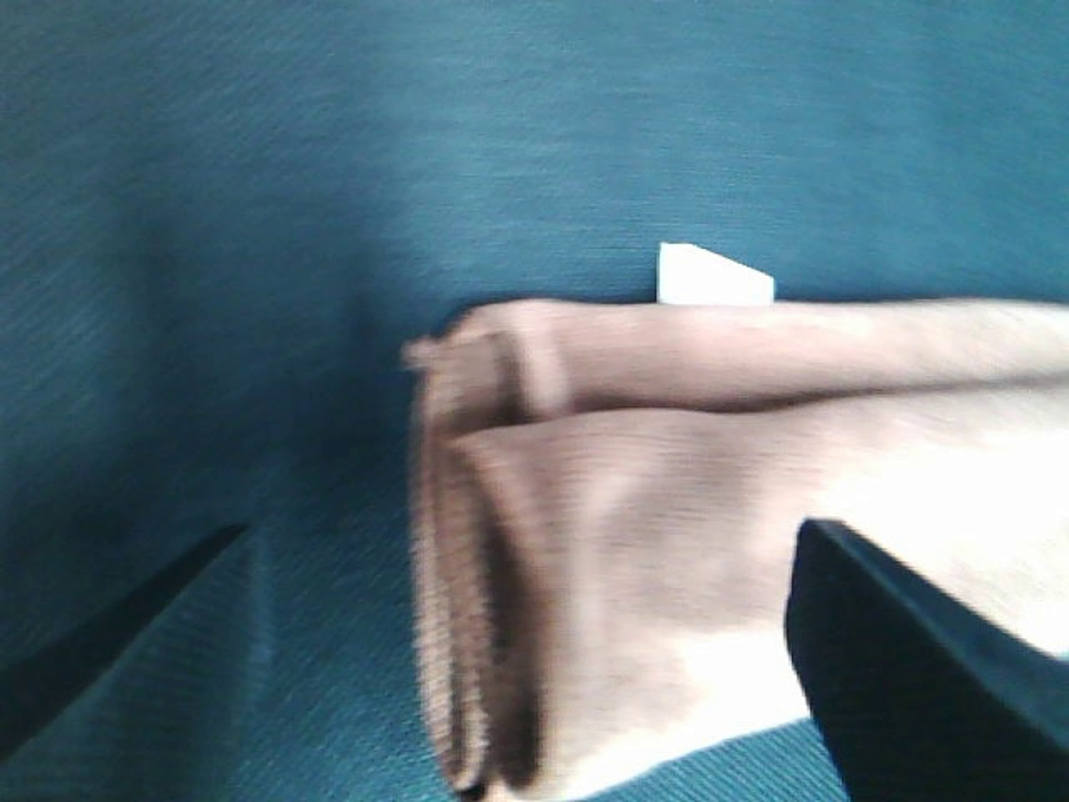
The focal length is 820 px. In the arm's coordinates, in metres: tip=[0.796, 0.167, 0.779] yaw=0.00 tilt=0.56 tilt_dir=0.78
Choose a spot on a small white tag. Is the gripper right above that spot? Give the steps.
Small white tag: pixel (715, 276)
Going straight down, the gripper lands at: (439, 532)
Gap right in the image ≈ 0.068 m
Gap up in the image ≈ 0.054 m
Image right, in the arm's axes = (cos(yaw), sin(yaw)) = (cos(0.00), sin(0.00)) = (1.000, 0.000)
Image up, in the arm's axes = (-sin(yaw), cos(yaw)) = (0.000, 1.000)
Move = gap right · image right + gap up · image up = 0.068 · (1.000, 0.000) + 0.054 · (0.000, 1.000) = (0.068, 0.054) m
New position = tip + move = (0.796, 0.167) + (0.068, 0.054) = (0.864, 0.221) m
Length of the move = √(0.068² + 0.054²) = 0.087 m
Lined up (within 0.02 m)? 0.087 ≥ 0.02, so no
